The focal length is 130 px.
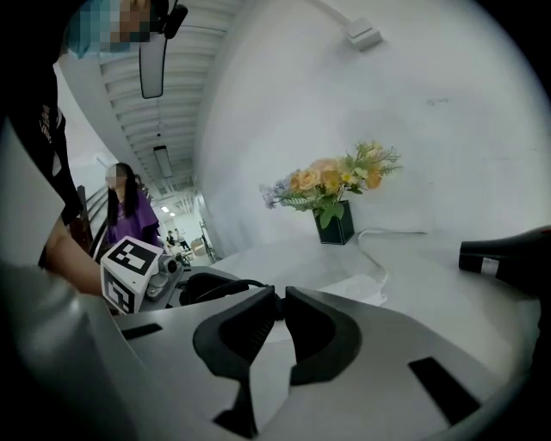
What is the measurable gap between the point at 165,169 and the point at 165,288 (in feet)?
9.858

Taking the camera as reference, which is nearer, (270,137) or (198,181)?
(270,137)

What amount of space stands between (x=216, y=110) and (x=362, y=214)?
1478mm

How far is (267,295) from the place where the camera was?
97mm

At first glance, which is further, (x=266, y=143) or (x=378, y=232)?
(x=266, y=143)

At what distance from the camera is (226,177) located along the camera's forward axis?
3.926 ft

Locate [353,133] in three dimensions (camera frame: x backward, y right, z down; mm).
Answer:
(-308, 228, -263)

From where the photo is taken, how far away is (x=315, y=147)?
0.424 meters

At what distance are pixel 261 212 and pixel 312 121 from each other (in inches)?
24.43

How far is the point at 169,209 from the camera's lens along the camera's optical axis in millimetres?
3068

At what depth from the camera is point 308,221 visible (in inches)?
22.62

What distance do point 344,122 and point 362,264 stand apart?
0.405 meters

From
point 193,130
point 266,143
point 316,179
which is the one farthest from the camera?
point 193,130

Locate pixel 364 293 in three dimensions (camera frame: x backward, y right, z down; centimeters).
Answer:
(-14.7, 12.3, 10.0)

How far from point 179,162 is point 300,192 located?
11.839 ft

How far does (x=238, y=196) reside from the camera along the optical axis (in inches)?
43.57

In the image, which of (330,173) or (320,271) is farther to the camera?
(320,271)

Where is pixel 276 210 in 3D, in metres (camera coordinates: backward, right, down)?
(-0.740, 0.002, -0.062)

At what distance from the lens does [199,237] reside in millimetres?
3272

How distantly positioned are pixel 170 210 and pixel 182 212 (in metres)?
0.418

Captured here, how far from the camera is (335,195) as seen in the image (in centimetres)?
27.8

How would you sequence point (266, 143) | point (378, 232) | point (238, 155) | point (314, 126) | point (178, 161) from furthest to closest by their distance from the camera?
1. point (178, 161)
2. point (238, 155)
3. point (266, 143)
4. point (314, 126)
5. point (378, 232)

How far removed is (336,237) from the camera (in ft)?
1.237
